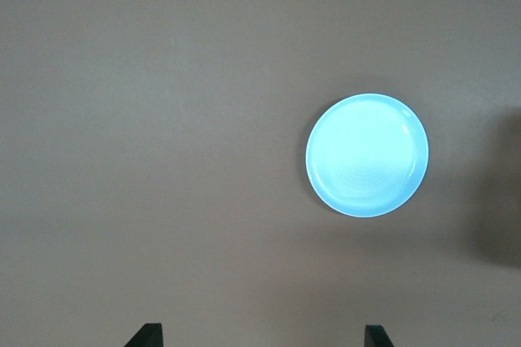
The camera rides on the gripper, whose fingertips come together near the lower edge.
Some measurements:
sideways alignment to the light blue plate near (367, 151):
Right: 14 centimetres.
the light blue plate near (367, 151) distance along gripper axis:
38 centimetres.
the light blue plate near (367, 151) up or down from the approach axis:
Up.
